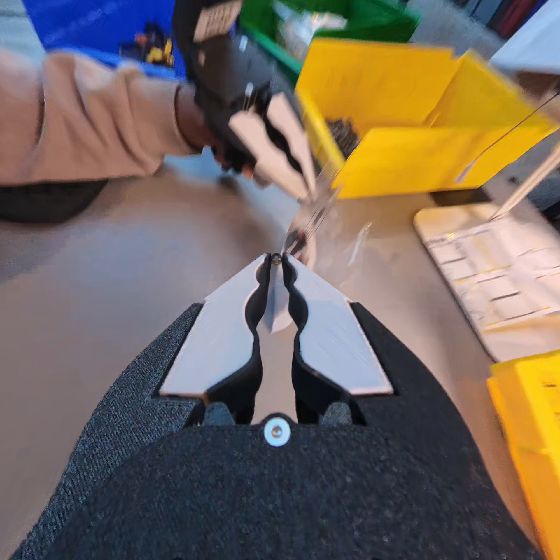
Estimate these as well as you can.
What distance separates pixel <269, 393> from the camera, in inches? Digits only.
8.3
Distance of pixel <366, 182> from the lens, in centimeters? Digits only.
31.7
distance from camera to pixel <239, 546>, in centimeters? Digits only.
3.8
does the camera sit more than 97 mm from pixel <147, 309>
Yes.
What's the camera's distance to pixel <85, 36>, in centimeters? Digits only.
38.8
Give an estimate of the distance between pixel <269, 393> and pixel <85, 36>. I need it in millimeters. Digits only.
619
